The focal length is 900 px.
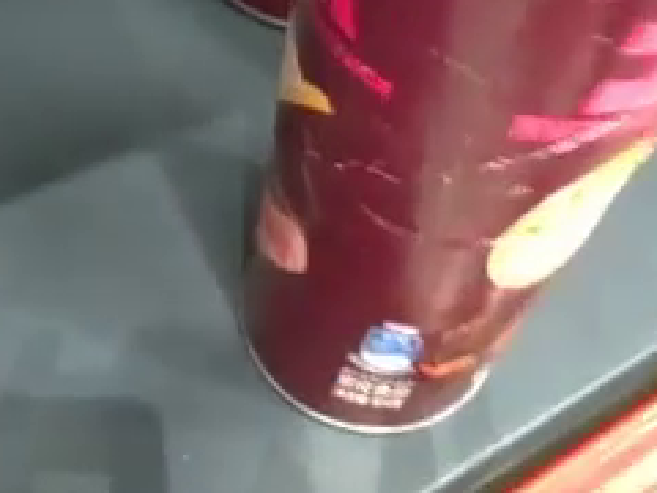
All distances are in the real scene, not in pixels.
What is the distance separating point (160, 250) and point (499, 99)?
129 millimetres

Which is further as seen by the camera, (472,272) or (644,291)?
(644,291)

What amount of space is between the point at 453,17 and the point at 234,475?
125mm

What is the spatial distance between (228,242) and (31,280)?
0.175 feet

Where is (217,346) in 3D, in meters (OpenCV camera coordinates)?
(-0.028, 0.026, 0.226)

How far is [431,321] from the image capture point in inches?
7.09

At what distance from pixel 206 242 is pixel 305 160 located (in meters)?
0.087

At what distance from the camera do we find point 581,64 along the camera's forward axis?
0.413 ft

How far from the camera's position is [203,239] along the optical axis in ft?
0.799

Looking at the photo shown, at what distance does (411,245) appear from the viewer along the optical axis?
16.2 centimetres

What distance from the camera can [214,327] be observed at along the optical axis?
0.750 feet

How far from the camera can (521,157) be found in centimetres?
14.2

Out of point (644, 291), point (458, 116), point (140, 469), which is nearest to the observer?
point (458, 116)

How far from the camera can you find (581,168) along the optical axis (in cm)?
14.6

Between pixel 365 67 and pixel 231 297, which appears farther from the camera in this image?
pixel 231 297

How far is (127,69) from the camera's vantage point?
27.2 cm

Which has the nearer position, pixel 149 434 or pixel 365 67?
pixel 365 67

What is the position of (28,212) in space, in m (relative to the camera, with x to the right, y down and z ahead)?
(-0.080, -0.009, 0.238)

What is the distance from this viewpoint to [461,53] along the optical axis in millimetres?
128

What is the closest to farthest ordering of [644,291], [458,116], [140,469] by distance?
1. [458,116]
2. [140,469]
3. [644,291]

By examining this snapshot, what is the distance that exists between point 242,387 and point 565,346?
87 mm

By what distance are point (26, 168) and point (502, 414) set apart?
14.4cm

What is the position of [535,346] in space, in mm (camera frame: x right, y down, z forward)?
(55, 27, 241)
